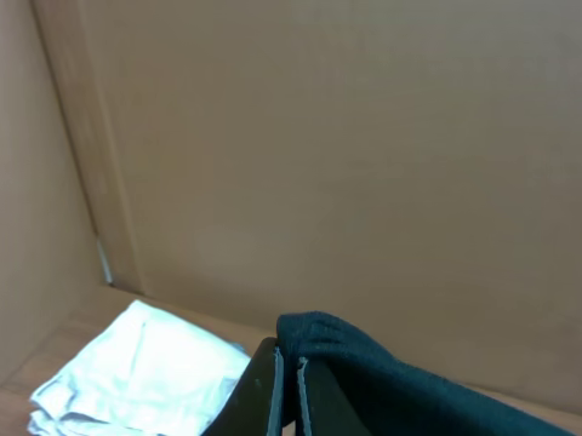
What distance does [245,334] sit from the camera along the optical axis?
83.6 centimetres

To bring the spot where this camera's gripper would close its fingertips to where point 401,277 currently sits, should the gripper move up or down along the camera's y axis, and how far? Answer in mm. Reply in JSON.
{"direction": "down", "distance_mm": 69}

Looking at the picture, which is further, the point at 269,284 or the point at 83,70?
the point at 269,284

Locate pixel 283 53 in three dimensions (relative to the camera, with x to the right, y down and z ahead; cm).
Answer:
(-1.0, -21.0, 50.4)

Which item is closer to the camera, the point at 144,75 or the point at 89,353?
the point at 144,75

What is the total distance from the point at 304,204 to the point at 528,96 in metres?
0.33

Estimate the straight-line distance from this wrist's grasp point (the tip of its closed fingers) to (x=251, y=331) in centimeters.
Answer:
78.7

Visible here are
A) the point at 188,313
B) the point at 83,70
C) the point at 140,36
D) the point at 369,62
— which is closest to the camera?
the point at 369,62

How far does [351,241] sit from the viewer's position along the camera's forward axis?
655 millimetres

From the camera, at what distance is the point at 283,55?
1.654 feet

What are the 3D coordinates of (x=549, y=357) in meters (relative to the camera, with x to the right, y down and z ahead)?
(0.470, 0.254, 0.706)

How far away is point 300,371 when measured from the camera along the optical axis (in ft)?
0.25

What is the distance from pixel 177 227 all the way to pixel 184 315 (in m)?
0.23

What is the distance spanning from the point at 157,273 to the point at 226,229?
0.730 feet

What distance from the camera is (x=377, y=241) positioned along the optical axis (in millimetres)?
643

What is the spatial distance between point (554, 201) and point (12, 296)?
0.85 meters

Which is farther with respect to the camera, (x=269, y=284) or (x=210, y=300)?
(x=210, y=300)

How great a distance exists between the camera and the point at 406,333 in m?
0.75

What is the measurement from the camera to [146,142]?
2.093 ft

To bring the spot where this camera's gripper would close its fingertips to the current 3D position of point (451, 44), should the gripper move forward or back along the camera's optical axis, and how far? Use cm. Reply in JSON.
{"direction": "forward", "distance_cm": 35.9}

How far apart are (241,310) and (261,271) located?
130 millimetres

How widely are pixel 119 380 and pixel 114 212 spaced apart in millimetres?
309

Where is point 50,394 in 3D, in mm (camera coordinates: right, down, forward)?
(-356, 261, 577)

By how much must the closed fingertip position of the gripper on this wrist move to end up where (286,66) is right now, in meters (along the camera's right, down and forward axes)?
(-0.005, -0.231, 0.416)

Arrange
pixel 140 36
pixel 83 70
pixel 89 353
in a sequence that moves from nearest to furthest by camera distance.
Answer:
pixel 140 36 < pixel 83 70 < pixel 89 353

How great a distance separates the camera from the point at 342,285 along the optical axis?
0.72 metres

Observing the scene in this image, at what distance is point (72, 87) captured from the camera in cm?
61.4
